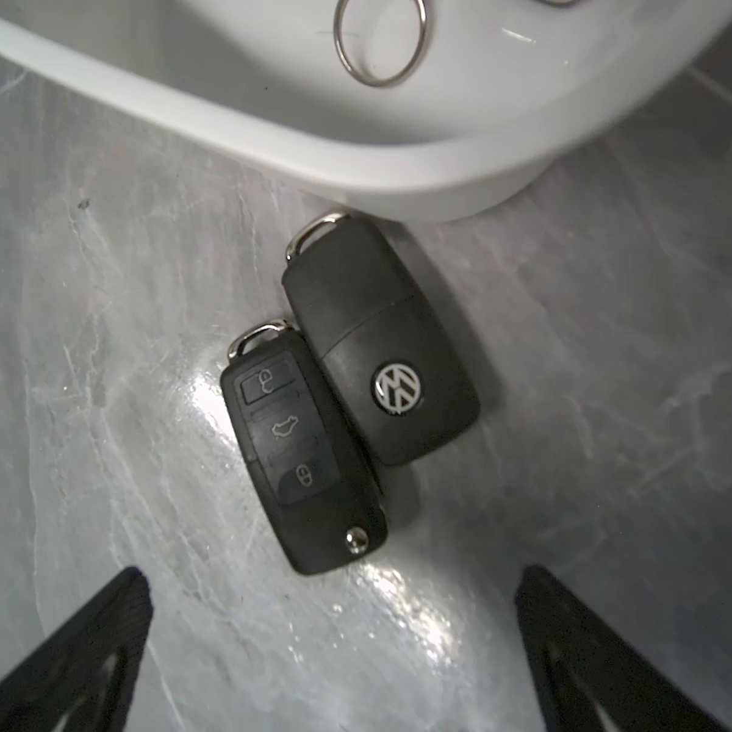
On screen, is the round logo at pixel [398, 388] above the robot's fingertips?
Yes.
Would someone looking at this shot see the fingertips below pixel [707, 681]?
No.
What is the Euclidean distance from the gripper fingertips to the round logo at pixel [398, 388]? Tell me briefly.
It measures 4.9 centimetres.
